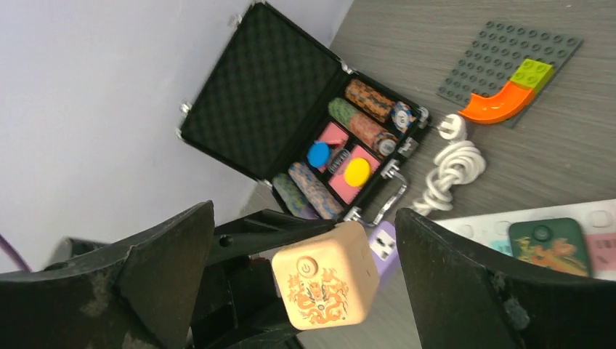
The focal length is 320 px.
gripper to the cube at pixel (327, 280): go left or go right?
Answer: Right.
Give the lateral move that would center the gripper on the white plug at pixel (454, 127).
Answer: 0.195 meters right.
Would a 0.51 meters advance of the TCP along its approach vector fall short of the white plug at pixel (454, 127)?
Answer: No.
